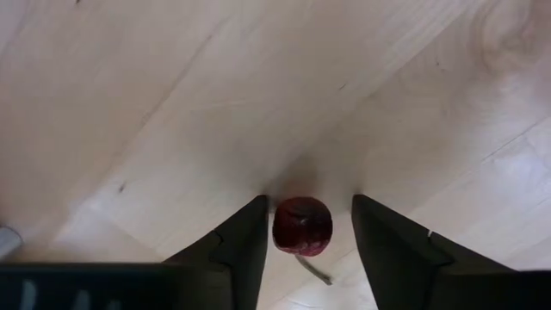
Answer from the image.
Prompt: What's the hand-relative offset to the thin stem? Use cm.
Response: right: 0.6 cm, down: 3.5 cm and forward: 0.3 cm

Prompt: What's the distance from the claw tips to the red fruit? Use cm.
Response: 1.4 cm

